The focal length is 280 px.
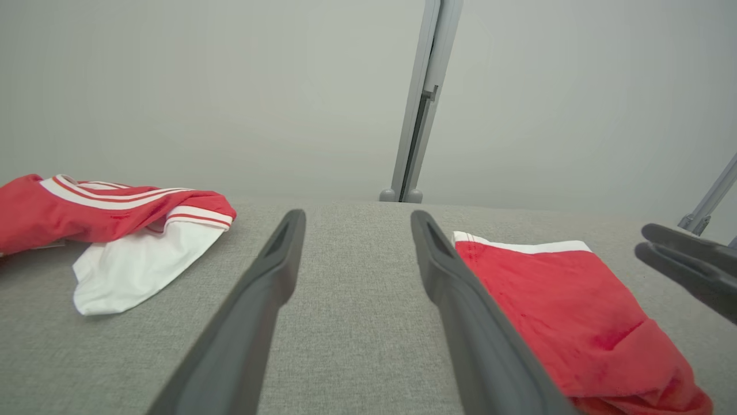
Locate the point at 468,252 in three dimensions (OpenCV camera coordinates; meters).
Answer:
(0.092, 0.048, 0.255)

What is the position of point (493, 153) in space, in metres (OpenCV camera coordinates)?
(0.326, -0.120, 0.729)

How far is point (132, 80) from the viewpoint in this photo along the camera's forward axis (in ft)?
1.779

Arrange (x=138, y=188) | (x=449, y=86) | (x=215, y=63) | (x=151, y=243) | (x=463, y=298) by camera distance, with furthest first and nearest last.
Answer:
(x=449, y=86) → (x=215, y=63) → (x=138, y=188) → (x=151, y=243) → (x=463, y=298)

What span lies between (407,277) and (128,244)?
0.271 m

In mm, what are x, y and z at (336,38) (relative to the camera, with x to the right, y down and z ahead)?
(-61, -317, 554)

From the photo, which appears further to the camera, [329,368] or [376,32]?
[376,32]

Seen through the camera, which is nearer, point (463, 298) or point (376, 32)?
point (463, 298)

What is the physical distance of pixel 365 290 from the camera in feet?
0.853

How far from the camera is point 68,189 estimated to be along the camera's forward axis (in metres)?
0.267

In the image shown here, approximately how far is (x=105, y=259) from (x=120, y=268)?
0.089ft

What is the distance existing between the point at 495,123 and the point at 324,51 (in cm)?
43.3

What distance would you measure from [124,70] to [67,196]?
0.412m

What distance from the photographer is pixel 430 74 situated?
0.619 meters

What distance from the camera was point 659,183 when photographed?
2.796 feet

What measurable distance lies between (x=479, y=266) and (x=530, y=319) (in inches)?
2.33

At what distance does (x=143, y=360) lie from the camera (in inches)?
7.35

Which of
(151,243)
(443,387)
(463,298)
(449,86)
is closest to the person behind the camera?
(463,298)

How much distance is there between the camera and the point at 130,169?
2.065 ft

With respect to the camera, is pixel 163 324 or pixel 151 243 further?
pixel 151 243

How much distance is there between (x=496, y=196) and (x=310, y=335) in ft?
2.368

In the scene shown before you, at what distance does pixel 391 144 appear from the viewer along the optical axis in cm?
68.0

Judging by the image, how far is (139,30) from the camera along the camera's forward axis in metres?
0.503
